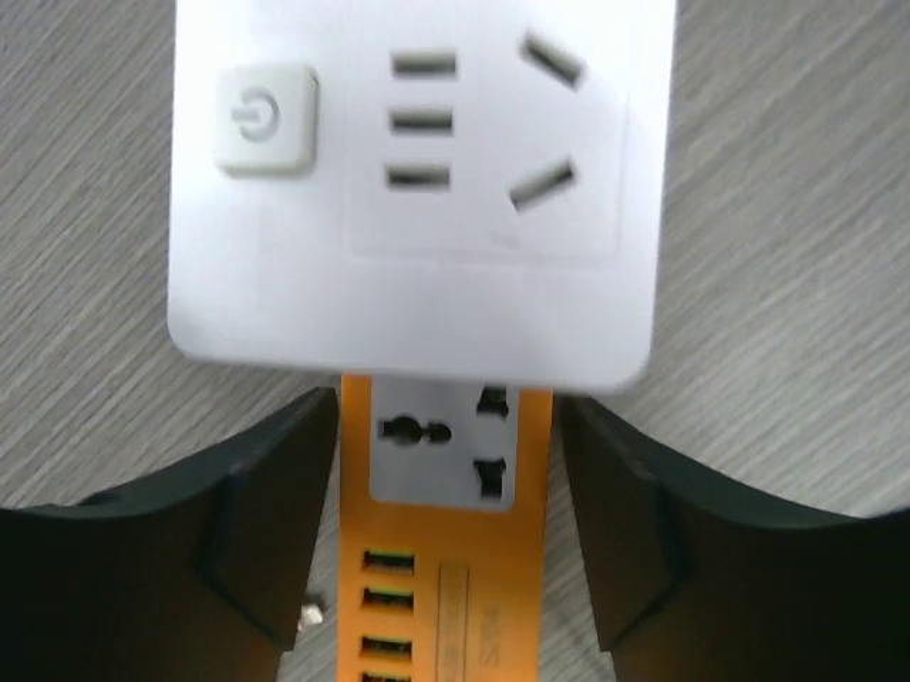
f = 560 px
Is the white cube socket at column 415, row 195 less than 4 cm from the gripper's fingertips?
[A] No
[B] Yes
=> [A]
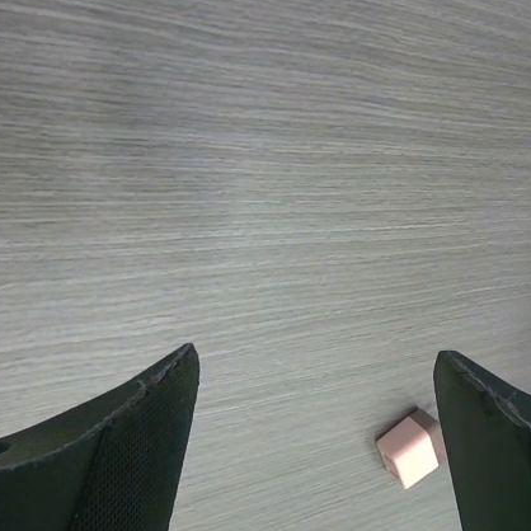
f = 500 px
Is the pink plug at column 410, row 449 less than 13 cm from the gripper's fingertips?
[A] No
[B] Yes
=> [A]
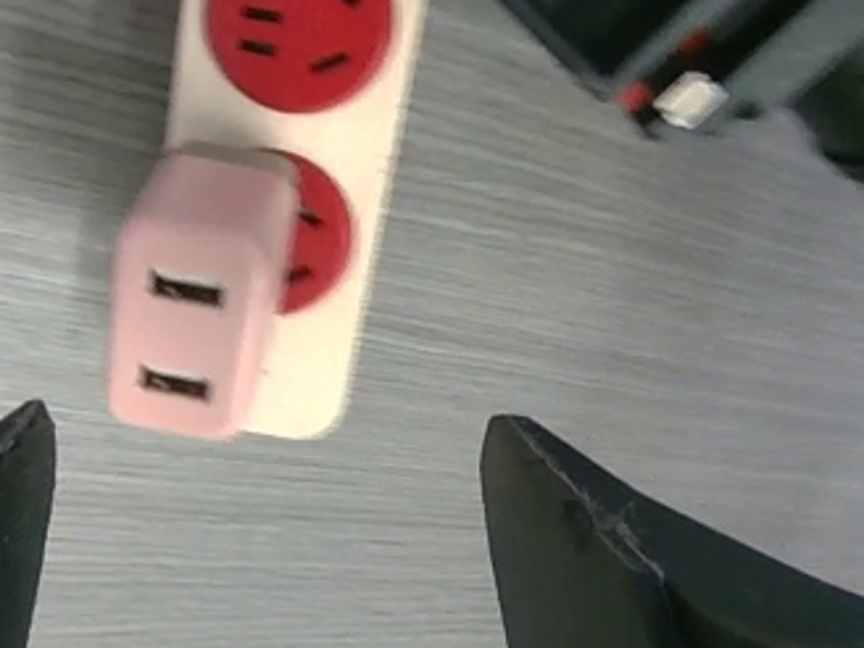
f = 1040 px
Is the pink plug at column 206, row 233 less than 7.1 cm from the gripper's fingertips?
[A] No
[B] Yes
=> [B]
